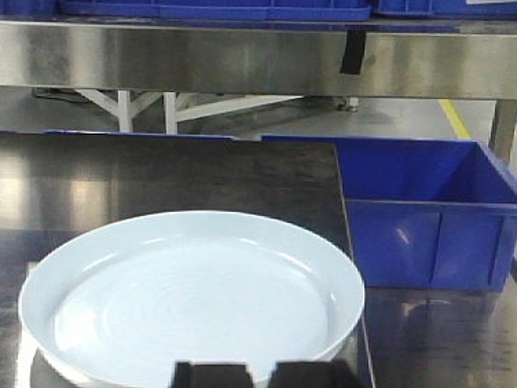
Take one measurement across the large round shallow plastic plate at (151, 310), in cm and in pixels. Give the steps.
True size ≈ 17.5 cm
Endpoints: (24, 326), (364, 286)
Size in the image = √((364 - 24)² + (326 - 286)²) = 342 px
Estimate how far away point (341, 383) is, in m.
0.110
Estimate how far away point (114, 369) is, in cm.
33.5
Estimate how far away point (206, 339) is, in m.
0.357
